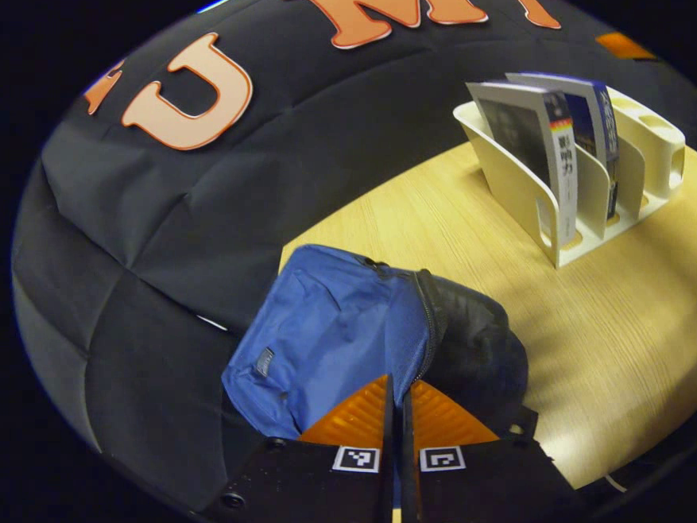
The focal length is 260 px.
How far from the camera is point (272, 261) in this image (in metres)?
0.783

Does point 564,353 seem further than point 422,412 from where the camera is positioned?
Yes

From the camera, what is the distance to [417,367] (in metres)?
0.127

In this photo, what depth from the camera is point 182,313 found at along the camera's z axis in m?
0.641

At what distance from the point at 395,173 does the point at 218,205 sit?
0.480 m

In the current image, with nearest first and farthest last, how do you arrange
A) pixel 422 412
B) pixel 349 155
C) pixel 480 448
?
pixel 480 448, pixel 422 412, pixel 349 155

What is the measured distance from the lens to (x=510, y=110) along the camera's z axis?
191 mm

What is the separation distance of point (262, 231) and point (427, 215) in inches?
18.65

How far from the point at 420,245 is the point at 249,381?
1.265ft

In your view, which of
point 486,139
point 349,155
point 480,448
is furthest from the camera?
point 349,155

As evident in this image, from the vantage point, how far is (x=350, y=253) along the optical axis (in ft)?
1.283

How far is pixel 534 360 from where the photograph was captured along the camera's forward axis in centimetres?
21.4

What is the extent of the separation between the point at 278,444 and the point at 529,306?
32.1 cm

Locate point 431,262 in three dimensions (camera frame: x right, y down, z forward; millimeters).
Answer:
(138, 1, 406)

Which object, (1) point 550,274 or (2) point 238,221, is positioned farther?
(2) point 238,221

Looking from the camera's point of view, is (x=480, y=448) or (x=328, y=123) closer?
(x=480, y=448)

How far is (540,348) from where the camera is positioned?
21.7 centimetres

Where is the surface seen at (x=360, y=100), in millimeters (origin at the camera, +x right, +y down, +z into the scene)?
(7, -389, 441)

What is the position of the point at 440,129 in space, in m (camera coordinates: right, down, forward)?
(0.208, -0.375, 0.516)

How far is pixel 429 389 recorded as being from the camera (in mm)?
111

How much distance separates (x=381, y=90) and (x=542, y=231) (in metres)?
0.447

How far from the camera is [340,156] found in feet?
1.854

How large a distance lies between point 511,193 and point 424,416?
0.348m
